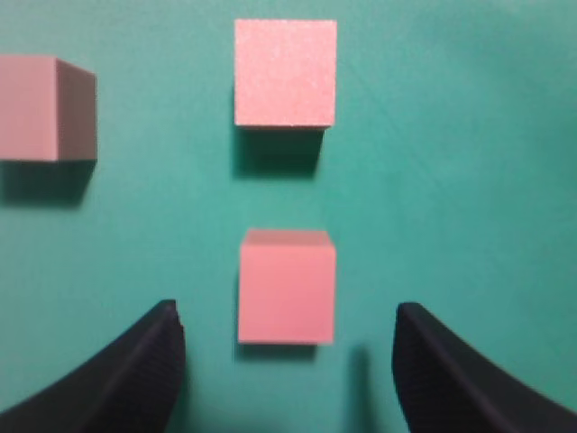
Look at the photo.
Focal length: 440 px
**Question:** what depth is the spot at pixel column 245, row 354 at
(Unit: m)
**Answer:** 0.17 m

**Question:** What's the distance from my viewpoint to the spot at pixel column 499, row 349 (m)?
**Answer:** 0.17 m

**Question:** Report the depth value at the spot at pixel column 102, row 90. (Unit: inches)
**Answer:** 6 in

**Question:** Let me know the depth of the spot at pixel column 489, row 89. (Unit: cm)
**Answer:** 17 cm

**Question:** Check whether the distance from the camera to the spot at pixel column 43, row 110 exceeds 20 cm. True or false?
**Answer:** false

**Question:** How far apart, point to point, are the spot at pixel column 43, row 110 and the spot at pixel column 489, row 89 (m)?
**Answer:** 0.15 m

